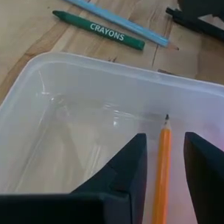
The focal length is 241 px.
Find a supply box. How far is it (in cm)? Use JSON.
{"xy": [48, 79], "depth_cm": 15.1}
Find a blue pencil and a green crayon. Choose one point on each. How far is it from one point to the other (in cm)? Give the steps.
Blue pencil: at (100, 13), depth ≈ 22.7 cm
Green crayon: at (98, 29), depth ≈ 20.9 cm
Offset in the image plane ≈ 2.1 cm
Depth offset = 22.7 − 20.9 = 1.8 cm
Distance = √(offset in the image plane² + depth offset²) = √(2.1² + 1.8²) = 2.8 cm
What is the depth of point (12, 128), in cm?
13.3
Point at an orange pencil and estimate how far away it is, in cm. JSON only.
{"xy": [160, 167], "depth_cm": 14.4}
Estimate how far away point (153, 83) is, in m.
0.148
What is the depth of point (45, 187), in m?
0.130
